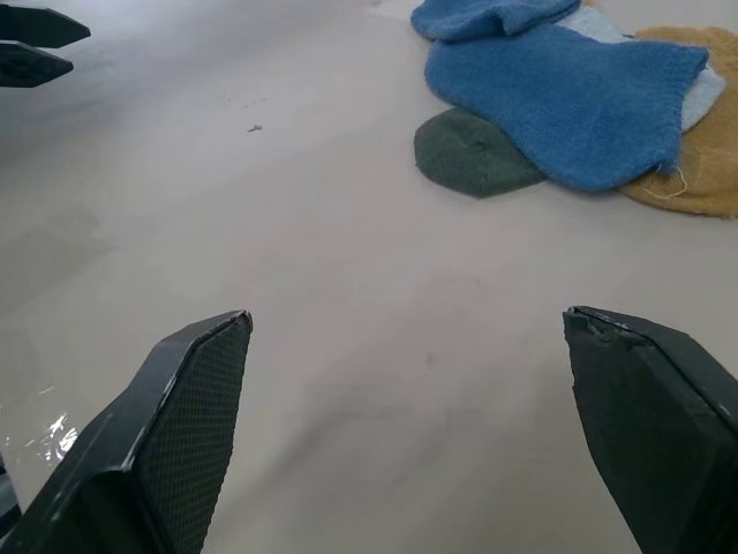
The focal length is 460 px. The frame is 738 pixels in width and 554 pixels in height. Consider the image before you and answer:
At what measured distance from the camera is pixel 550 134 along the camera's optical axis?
0.20m

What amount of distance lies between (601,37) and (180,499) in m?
0.29

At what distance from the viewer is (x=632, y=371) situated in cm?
7.2

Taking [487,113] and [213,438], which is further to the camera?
[487,113]

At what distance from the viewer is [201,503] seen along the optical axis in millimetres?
71

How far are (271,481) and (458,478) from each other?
2.02 inches

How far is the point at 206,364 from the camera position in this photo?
0.08 meters

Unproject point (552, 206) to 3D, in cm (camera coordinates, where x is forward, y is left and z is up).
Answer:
(18.7, -7.9, 2.9)

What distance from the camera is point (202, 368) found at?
7.4 cm

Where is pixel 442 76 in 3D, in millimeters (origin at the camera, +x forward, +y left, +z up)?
(263, -46, 116)

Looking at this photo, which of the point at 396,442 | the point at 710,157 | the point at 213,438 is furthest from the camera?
the point at 710,157

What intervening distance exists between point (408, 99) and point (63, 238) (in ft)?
0.66

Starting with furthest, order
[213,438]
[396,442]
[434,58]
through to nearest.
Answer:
1. [434,58]
2. [396,442]
3. [213,438]

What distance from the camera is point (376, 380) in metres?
0.15

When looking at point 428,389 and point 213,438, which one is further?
point 428,389

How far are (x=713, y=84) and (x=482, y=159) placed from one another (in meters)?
0.11

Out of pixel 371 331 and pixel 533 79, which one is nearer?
pixel 371 331

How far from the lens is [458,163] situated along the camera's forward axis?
210mm

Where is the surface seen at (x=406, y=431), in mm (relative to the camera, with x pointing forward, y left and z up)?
(134, -13, -46)

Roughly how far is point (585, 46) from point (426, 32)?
121 mm

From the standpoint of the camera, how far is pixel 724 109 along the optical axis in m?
0.20

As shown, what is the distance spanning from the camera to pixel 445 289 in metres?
0.17
